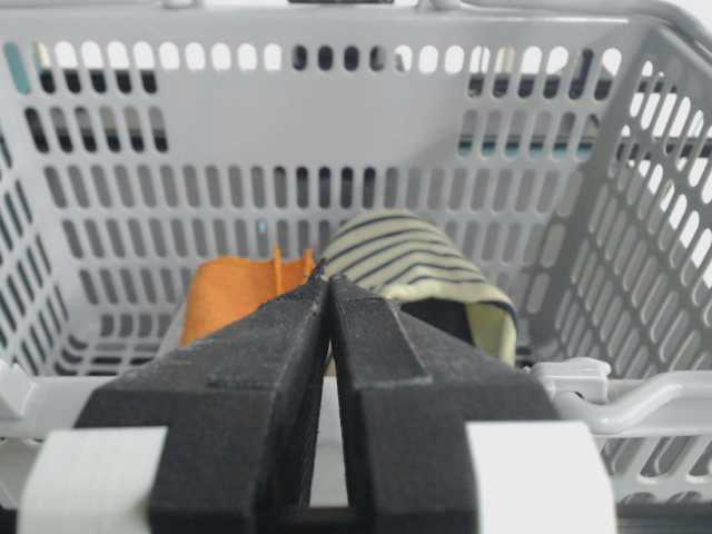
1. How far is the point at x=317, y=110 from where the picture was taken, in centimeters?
41.5 cm
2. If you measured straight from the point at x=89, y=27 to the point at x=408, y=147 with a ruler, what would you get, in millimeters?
193 mm
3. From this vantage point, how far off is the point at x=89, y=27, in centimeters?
37.5 cm
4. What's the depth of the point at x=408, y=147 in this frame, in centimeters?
43.4 cm
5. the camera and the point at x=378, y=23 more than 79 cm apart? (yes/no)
no
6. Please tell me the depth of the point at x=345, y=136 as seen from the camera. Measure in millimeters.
428 mm
